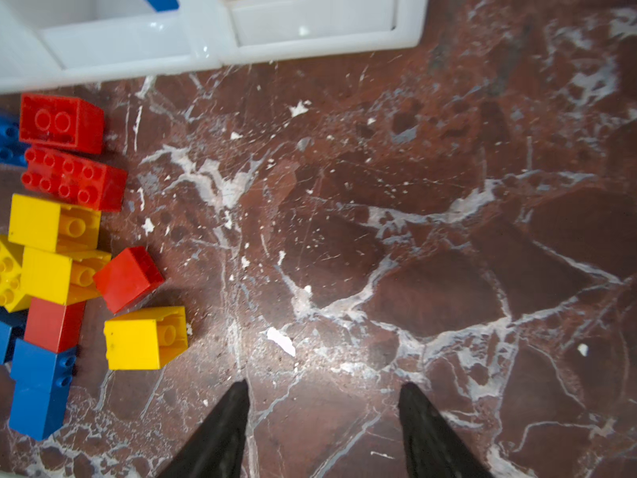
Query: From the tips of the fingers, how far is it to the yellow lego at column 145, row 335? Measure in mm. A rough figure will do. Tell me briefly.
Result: About 145 millimeters from the yellow lego at column 145, row 335.
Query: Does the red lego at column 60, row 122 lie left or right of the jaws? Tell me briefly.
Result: Left!
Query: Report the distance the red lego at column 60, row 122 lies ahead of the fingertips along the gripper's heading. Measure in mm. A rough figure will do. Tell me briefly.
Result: Around 149 millimeters forward.
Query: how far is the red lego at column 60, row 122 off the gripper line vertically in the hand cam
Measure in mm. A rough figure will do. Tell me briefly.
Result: The red lego at column 60, row 122 is 72 millimeters up.
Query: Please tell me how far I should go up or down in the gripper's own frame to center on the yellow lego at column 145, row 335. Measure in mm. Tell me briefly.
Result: Move the gripper 47 millimeters down.
